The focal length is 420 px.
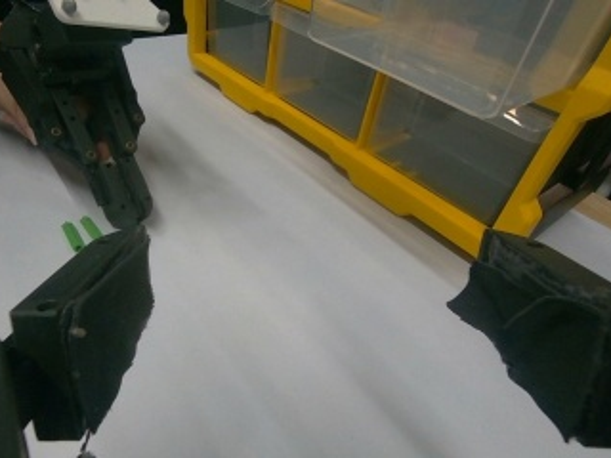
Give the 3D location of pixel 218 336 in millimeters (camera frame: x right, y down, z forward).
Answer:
(-45, 56, 212)

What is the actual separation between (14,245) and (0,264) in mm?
17

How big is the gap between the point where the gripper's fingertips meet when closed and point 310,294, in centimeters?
13.6

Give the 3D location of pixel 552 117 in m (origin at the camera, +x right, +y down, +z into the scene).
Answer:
(0.128, -0.058, 0.228)

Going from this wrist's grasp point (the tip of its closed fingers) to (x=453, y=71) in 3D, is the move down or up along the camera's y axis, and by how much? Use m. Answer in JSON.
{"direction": "up", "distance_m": 0.078}

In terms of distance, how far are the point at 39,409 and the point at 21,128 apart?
0.881 ft

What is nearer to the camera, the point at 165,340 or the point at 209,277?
the point at 165,340

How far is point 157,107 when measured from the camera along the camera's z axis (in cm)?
39.1

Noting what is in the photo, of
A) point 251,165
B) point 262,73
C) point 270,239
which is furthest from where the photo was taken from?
point 262,73

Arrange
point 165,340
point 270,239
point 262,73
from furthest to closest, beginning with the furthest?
point 262,73
point 270,239
point 165,340

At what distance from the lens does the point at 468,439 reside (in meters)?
0.195

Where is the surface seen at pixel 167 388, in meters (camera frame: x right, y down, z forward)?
(-0.064, 0.074, 0.186)

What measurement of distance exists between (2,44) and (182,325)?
0.189 metres

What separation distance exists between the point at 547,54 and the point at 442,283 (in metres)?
0.143

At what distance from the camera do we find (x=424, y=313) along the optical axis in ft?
0.818

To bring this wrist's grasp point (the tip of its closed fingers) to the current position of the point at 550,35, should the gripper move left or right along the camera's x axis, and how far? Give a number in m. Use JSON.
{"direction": "right", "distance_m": 0.096}

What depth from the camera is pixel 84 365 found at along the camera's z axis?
0.066 meters

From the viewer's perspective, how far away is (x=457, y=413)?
20.5 cm

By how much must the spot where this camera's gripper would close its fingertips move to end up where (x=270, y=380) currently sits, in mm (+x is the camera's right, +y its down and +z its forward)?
(-16, 65, 86)

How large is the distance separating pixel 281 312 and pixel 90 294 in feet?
0.553

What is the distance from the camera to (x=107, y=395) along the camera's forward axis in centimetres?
7.4

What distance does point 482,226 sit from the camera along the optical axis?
0.283 meters

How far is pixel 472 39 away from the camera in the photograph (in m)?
0.180

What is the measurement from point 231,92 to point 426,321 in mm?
300

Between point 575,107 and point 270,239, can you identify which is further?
point 270,239

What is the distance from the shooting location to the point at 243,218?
0.943ft

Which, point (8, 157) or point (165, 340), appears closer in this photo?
point (165, 340)
